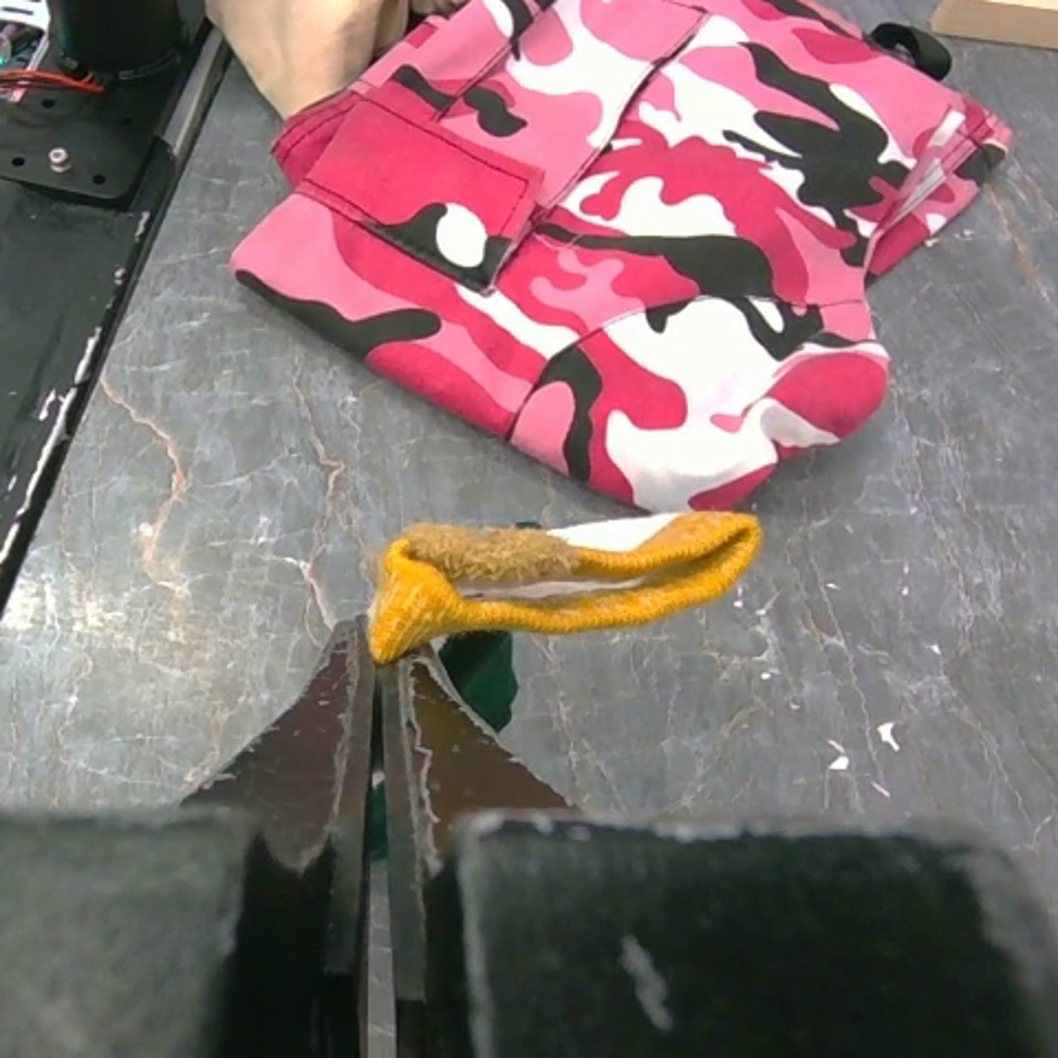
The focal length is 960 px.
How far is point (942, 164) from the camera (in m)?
0.479
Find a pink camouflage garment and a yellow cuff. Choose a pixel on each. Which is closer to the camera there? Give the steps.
Pink camouflage garment: at (620, 181), depth ≈ 43.8 cm
Yellow cuff: at (607, 574), depth ≈ 13.6 cm
Compare the depths: 13.6 < 43.8
Closer to the camera: yellow cuff
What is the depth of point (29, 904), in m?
0.032
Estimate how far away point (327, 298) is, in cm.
41.3
